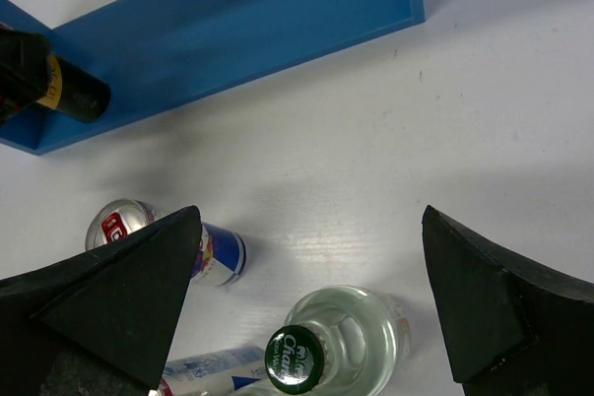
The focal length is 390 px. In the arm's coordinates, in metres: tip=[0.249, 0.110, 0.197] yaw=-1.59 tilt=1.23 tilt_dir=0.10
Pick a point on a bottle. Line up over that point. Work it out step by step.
Bottle: pixel (342, 340)
Going straight down, the gripper lands at: (396, 265)
Error right in the picture: about -0.003 m
Error up in the picture: about -0.047 m
Picture right, in the arm's axes = (cos(yaw), sin(yaw)) = (cos(-1.59), sin(-1.59)) = (-0.019, -1.000)
Picture up, in the arm's axes = (-sin(yaw), cos(yaw)) = (1.000, -0.019)
Move = error right * picture right + error up * picture up = -0.003 * (-0.019, -1.000) + (-0.047) * (1.000, -0.019) = (-0.047, 0.004) m
Goal = tip + move = (0.249, 0.110) + (-0.047, 0.004) = (0.202, 0.114) m
Length of the move = sqrt((-0.047)^2 + 0.004^2) = 0.047 m
Already lined up (within 0.02 m)? 0.047 >= 0.02, so no
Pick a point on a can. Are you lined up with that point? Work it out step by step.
Can: pixel (222, 256)
Going straight down, the gripper lands at: (396, 265)
Error right in the picture: about -0.138 m
Error up in the picture: about 0.007 m
Picture right, in the arm's axes = (cos(yaw), sin(yaw)) = (cos(-1.59), sin(-1.59)) = (-0.019, -1.000)
Picture up, in the arm's axes = (-sin(yaw), cos(yaw)) = (1.000, -0.019)
Move = error right * picture right + error up * picture up = -0.138 * (-0.019, -1.000) + 0.007 * (1.000, -0.019) = (0.010, 0.138) m
Goal = tip + move = (0.249, 0.110) + (0.010, 0.138) = (0.259, 0.248) m
Length of the move = sqrt(0.010^2 + 0.138^2) = 0.138 m
Lined up (within 0.02 m)? 0.138 >= 0.02, so no
